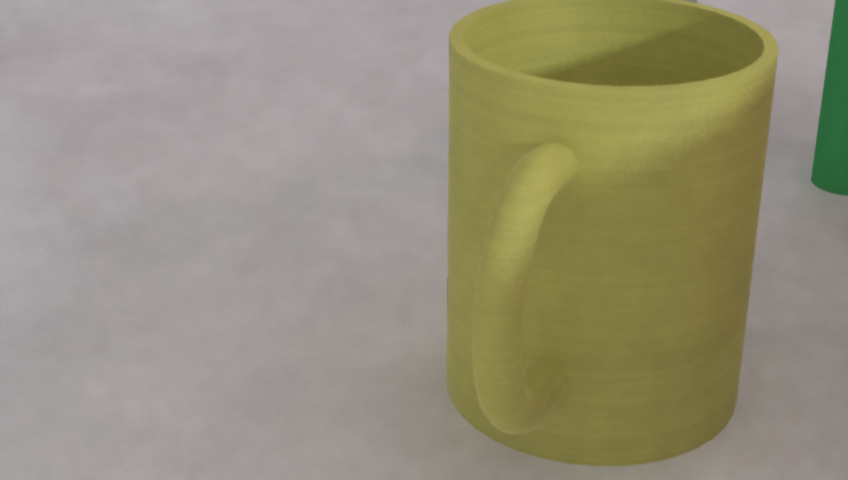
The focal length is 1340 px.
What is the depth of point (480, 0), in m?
0.655
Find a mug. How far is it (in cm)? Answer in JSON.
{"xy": [610, 225], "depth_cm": 28.0}
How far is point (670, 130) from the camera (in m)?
0.272
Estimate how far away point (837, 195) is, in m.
0.443
